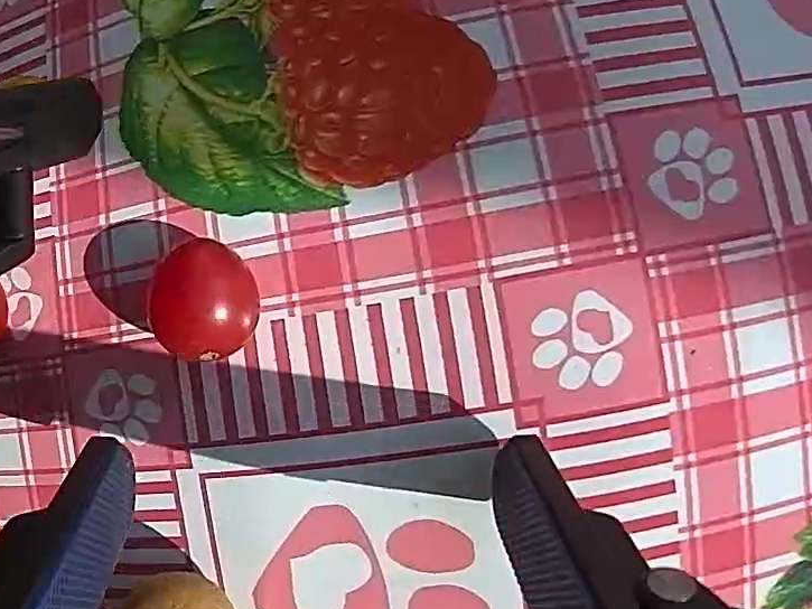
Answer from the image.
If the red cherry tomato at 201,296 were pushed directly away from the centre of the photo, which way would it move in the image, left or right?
Left
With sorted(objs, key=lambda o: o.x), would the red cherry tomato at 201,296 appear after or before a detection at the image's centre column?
Before
